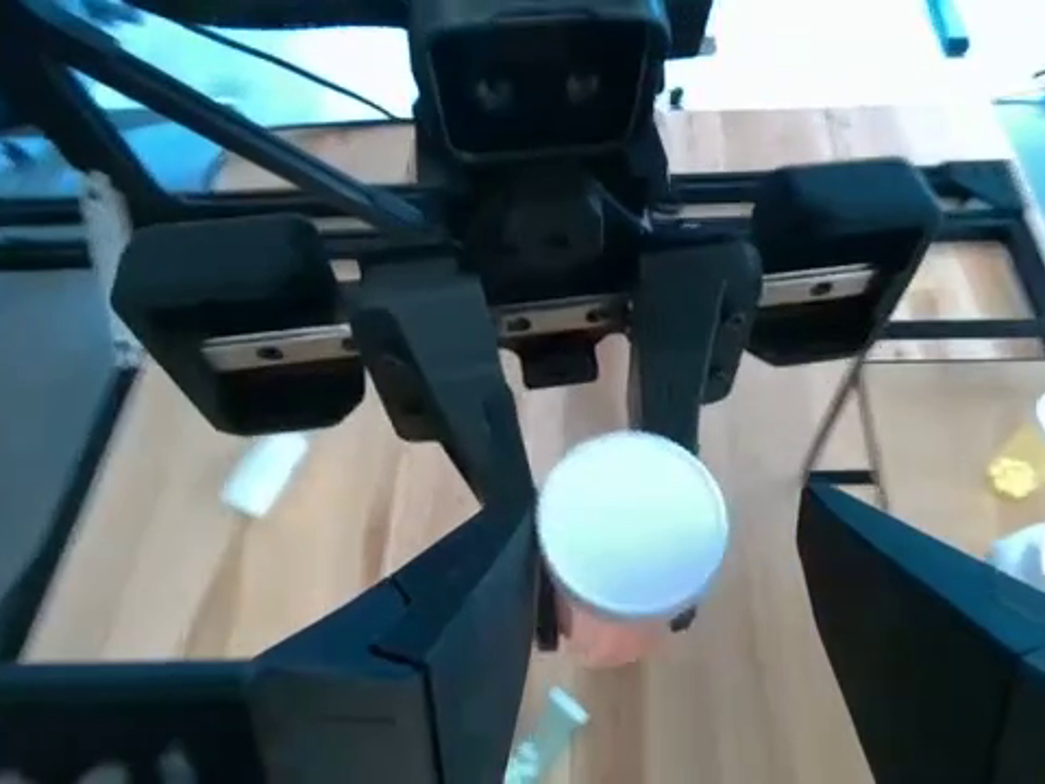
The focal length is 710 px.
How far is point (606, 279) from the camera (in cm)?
17.2
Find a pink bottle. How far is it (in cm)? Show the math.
Location: (632, 508)
Edges: (547, 565), (727, 523)
Size in the image = √((727 − 547)² + (565 − 523)²) = 185 px
Physical size ≈ 2.7 cm
Depth = focal length × physical size / size in the image = 710 × 2.7 / 185 = 10.4 cm
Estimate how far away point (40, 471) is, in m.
0.526
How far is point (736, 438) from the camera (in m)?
0.524
